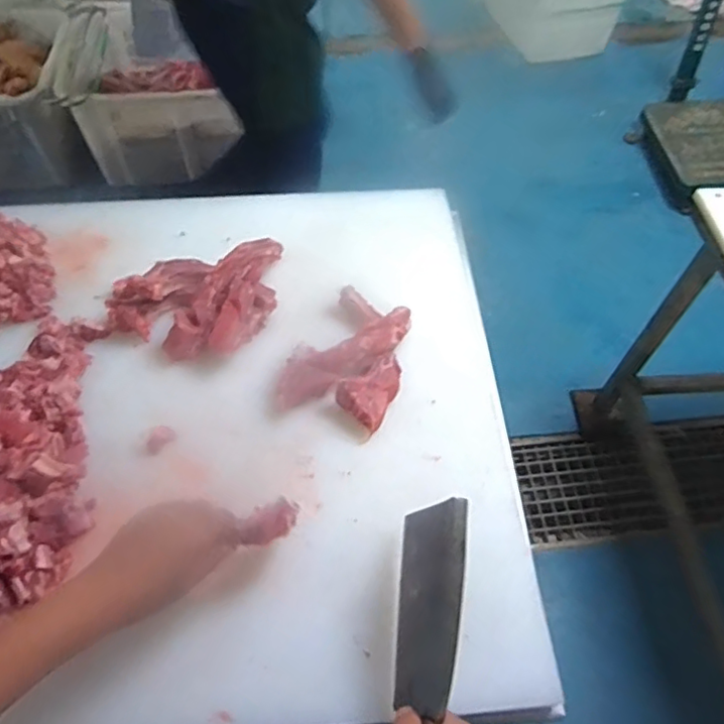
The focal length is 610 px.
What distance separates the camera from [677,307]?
55.70 inches

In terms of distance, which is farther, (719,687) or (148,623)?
(719,687)

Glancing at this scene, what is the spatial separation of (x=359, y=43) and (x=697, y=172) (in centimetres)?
131.9

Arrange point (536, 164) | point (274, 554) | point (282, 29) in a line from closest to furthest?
point (274, 554) < point (282, 29) < point (536, 164)

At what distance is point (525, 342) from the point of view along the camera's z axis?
6.169 ft

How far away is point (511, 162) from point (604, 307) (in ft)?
2.521

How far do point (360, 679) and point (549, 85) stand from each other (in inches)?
93.50

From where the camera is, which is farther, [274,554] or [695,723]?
[695,723]

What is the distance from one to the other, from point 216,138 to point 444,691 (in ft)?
5.350

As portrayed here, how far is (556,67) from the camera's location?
246.1 cm

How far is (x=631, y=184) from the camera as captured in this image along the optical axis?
216.6 centimetres

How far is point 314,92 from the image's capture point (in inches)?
52.66

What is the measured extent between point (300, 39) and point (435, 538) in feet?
3.437

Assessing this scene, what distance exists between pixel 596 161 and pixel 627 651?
1.670 metres

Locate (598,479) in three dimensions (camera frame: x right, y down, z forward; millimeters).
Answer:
(620, 308, 1613)

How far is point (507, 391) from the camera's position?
5.922 ft

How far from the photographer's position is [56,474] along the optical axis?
2.316ft

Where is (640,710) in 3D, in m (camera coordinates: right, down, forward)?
(0.568, 0.710, 1.253)

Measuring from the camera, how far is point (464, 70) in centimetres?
241.0

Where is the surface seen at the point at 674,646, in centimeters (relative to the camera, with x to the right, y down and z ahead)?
(66.0, 60.2, 130.0)

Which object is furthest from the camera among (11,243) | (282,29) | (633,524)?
(633,524)

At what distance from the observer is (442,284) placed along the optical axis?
951 millimetres

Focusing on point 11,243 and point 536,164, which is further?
point 536,164
